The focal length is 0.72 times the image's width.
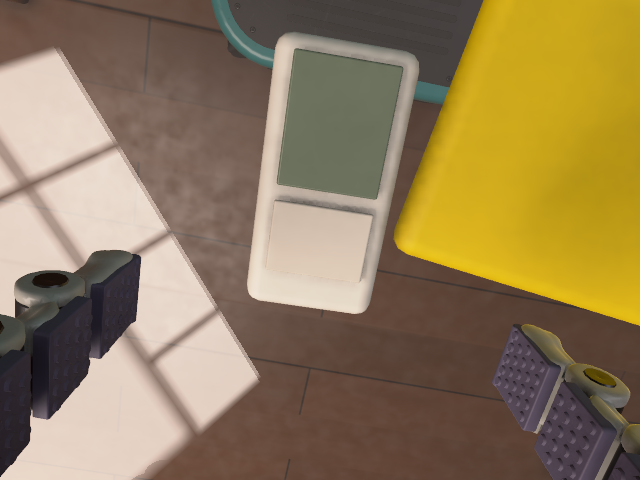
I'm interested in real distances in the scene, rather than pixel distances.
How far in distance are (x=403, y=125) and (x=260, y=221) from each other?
68mm

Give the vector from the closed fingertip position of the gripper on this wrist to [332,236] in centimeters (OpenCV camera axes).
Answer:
(0.4, -2.7, 4.0)

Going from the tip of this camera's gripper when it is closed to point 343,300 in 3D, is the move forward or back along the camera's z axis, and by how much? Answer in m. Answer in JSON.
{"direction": "forward", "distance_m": 0.052}

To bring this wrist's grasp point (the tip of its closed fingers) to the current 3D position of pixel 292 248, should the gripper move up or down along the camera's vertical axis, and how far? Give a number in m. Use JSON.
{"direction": "up", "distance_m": 0.022}

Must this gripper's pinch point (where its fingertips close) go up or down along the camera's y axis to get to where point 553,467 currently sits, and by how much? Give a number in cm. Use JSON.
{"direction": "down", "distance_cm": 3.1}

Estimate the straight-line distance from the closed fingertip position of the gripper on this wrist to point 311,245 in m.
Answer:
0.048

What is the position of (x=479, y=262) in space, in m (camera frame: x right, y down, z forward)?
(0.065, 0.009, 0.190)

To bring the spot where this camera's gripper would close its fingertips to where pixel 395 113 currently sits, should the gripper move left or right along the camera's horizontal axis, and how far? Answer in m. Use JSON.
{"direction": "right", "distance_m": 0.027}

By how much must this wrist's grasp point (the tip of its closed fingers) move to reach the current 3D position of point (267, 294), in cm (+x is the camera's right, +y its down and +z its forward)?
(-2.4, -0.2, 5.2)

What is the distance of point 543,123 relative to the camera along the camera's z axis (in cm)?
17.2

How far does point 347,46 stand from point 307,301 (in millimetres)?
103

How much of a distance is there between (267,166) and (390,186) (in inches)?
1.94

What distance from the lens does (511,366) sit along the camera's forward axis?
0.472ft

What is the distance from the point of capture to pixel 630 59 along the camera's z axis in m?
0.165

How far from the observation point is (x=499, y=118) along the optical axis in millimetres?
171

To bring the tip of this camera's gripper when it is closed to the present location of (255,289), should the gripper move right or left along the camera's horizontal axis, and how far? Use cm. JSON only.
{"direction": "left", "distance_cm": 2.9}

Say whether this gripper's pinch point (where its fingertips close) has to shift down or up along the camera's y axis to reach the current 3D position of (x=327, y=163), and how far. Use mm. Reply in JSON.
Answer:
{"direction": "up", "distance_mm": 55}

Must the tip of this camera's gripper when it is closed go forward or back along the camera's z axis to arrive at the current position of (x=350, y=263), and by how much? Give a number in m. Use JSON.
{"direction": "forward", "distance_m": 0.044}

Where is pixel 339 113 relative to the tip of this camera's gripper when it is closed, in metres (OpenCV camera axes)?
(0.006, -0.072, 0.025)

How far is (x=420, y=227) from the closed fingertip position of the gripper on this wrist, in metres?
0.062
